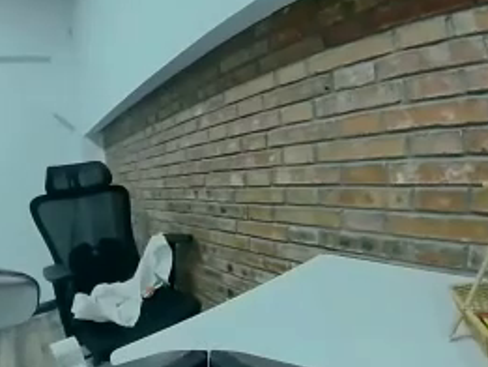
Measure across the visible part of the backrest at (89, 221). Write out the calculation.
Physical span ≈ 45.6 cm
Endpoints: (39, 229), (129, 216)
Apparent span = sqrt((129 - 39)^2 + (229 - 216)^2) = 91 px
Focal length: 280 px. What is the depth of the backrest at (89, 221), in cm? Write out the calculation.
Depth = focal length * physical span / apparent span = 280 * 45.6 / 91 = 140.3 cm
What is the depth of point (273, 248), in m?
0.908
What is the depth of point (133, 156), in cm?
169.9
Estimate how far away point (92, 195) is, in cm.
139.8
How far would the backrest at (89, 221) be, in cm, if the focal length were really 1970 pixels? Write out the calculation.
Depth = focal length * physical span / apparent span = 1970 * 45.6 / 91 = 987.2 cm
